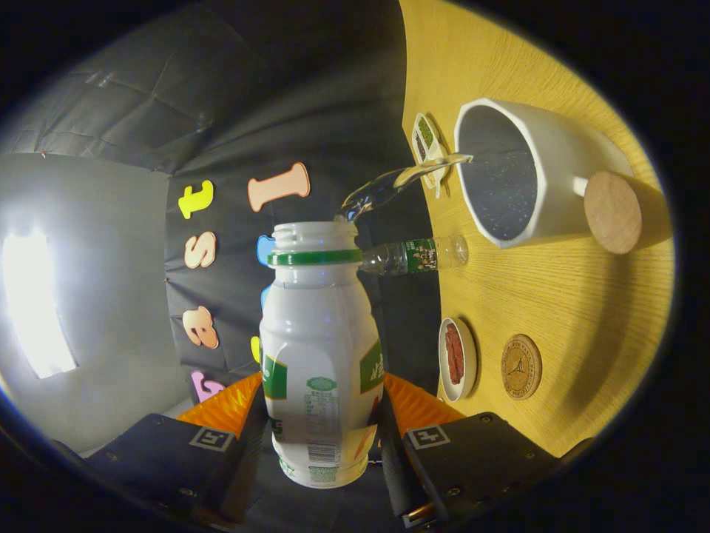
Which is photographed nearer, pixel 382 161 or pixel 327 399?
pixel 327 399

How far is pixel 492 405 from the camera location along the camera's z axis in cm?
25.9

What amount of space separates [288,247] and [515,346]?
0.284 meters

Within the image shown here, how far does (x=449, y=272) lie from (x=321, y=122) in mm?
703

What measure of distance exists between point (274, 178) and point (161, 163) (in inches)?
24.26

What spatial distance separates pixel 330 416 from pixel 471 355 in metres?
0.341

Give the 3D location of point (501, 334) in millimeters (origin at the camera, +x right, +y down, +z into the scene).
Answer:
(203, 102, 274)

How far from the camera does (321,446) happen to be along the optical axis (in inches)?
3.20

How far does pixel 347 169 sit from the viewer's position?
0.776m

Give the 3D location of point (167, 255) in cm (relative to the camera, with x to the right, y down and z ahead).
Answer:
(-95.5, -8.0, 97.6)

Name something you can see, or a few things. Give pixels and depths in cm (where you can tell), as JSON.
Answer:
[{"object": "white cup", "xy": [525, 174]}, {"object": "small dish", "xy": [457, 360], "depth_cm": 38.6}, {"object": "round coaster", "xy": [521, 366], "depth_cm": 20.7}, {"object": "table", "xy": [569, 296]}, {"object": "bottle", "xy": [319, 348], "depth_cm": 8.0}]

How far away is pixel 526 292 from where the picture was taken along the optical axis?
0.218m

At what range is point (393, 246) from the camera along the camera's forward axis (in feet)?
1.333

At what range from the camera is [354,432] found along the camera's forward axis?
85 millimetres

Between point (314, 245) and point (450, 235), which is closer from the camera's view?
point (314, 245)

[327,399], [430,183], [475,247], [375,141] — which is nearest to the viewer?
[327,399]

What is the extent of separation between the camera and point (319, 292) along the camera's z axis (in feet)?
0.285

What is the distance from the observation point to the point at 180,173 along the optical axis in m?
0.891
